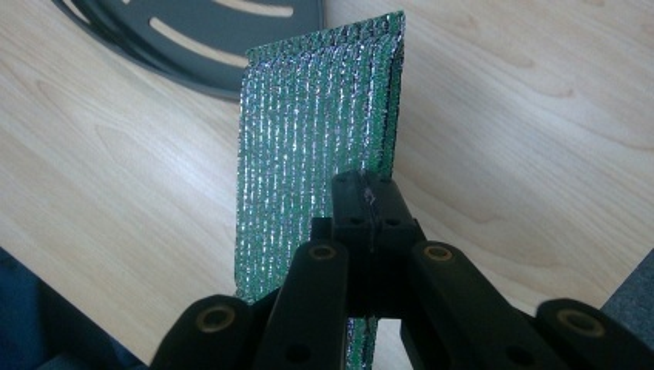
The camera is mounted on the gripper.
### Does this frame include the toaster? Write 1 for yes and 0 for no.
0

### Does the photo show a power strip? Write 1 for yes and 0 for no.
0

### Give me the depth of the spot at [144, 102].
9.9 inches

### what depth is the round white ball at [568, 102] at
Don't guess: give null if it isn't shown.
null

